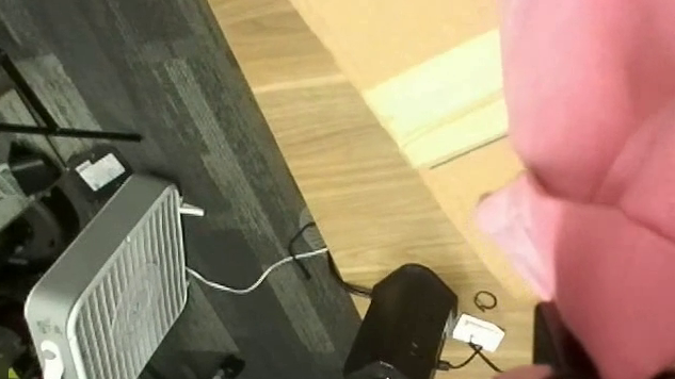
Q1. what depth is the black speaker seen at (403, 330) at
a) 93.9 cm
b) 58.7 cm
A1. a

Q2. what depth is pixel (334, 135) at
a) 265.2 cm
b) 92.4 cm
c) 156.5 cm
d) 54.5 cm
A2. b

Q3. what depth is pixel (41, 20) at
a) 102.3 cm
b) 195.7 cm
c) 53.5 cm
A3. b

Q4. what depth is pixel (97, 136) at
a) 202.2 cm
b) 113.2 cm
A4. a

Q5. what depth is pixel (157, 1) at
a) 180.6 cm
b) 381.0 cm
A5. a

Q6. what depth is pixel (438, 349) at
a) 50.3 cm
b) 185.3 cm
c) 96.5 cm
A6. c

